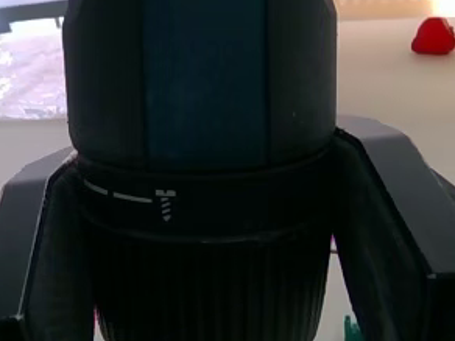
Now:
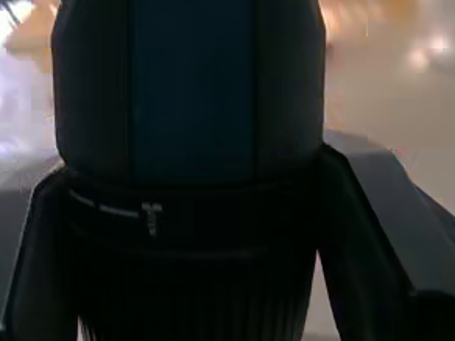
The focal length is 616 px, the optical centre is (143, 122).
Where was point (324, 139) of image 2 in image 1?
on the gripper
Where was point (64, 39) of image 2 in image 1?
on the gripper
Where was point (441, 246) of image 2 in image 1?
on the gripper
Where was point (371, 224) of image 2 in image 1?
on the gripper
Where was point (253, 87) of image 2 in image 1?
on the gripper
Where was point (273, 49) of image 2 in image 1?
on the gripper
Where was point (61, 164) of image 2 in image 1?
on the gripper
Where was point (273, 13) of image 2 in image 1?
on the gripper
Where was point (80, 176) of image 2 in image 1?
on the gripper
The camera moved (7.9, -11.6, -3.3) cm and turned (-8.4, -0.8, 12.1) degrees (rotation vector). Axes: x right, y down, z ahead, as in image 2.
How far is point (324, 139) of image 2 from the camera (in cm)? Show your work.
Same point in image 1: it moves with the camera, so can't triangulate
Depth by eye ≈ 8.6 cm
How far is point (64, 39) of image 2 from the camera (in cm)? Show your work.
Same point in image 1: it moves with the camera, so can't triangulate
Depth by eye ≈ 7.4 cm
